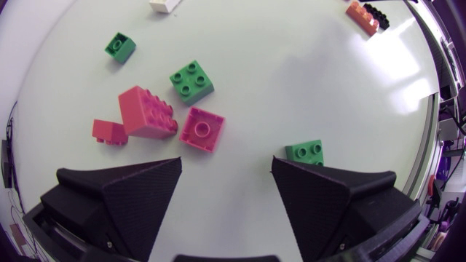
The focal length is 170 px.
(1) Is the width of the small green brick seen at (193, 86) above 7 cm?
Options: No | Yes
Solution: No
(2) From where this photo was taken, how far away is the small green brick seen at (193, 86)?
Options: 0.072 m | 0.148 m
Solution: 0.148 m
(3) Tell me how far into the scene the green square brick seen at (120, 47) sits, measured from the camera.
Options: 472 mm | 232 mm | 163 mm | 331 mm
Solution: 163 mm
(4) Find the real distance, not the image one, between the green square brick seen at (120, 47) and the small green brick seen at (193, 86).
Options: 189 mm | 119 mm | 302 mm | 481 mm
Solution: 119 mm
